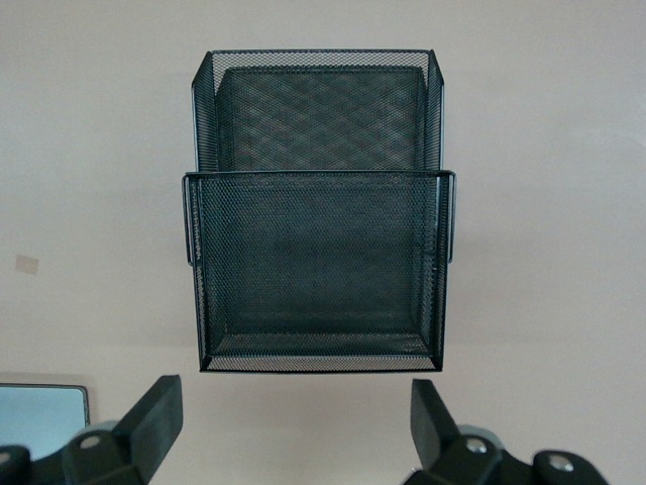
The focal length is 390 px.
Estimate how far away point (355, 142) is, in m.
0.50
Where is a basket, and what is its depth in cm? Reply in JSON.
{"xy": [319, 197], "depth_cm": 51.4}
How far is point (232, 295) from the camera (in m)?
0.53
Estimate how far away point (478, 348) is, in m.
0.55
